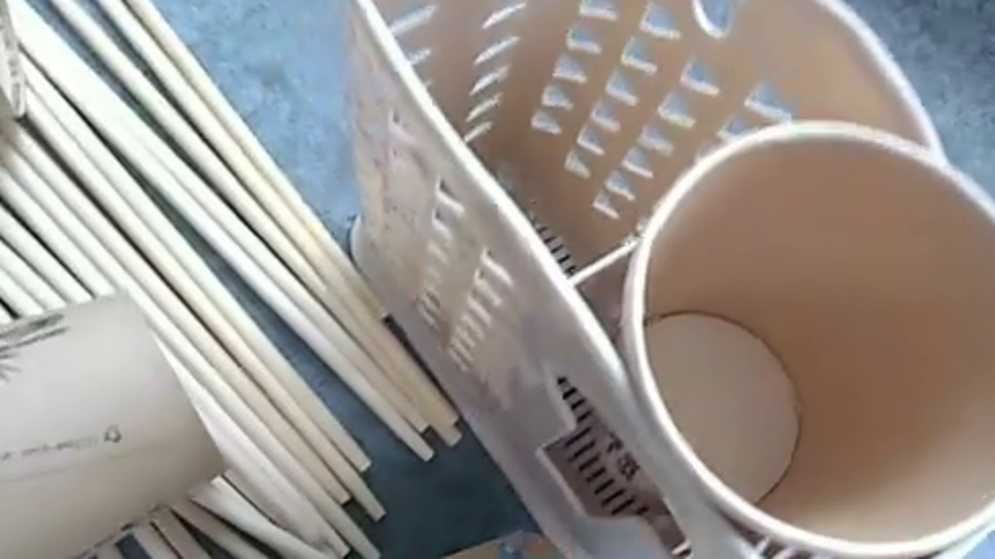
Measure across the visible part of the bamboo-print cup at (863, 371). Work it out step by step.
Physical size ≈ 7.1 cm
Edge pixels: (717, 152), (969, 530)
Size in pixels = √((969 − 717)² + (530 − 152)²) = 454 px
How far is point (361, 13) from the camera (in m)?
0.144
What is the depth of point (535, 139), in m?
0.275
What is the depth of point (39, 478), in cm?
19.8
